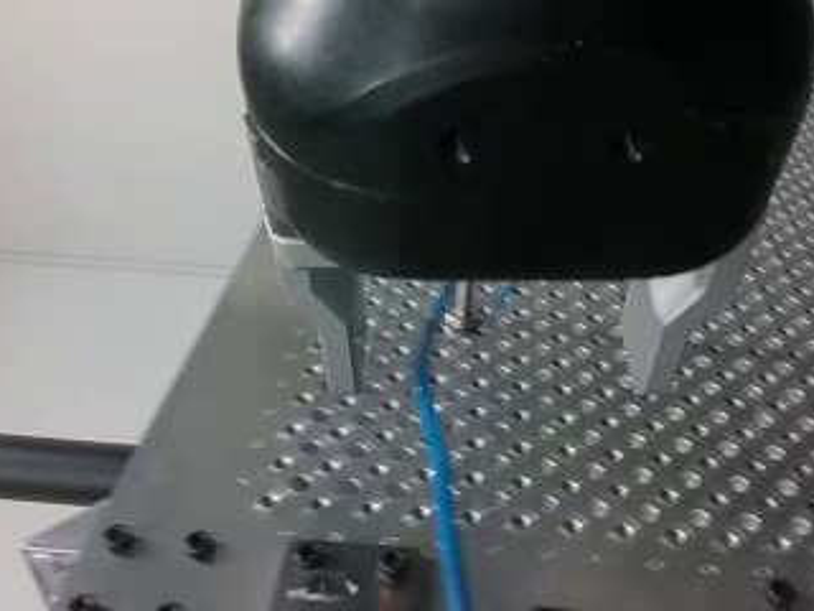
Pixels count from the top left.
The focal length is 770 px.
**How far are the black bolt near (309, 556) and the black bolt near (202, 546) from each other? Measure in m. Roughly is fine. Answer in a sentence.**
The vector from the black bolt near (309, 556) to the black bolt near (202, 546) has a length of 0.04 m.

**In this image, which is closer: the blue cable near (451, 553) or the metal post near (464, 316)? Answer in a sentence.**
When the blue cable near (451, 553) and the metal post near (464, 316) are compared by distance to the camera, the closer is the blue cable.

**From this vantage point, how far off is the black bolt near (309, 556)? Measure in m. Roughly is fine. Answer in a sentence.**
Relative to the camera, the black bolt near (309, 556) sits at a depth of 0.28 m.

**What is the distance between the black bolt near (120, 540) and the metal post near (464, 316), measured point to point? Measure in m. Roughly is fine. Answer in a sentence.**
A straight line from the black bolt near (120, 540) to the metal post near (464, 316) would be 0.19 m long.

